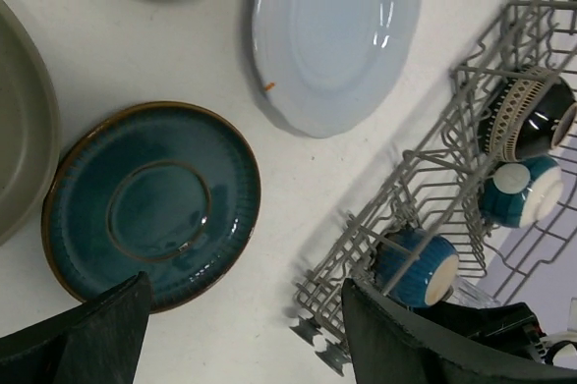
If the dark teal plate @ column 154, row 195 were pushed directly toward the centre of the photo, which way would it move in the image, left or right?
(A) right
(B) left
(A)
In a left-to-right mirrored copy of this picture, which half holds the part of the dish rack @ column 430, row 193: right or left?
(A) left
(B) right
(A)
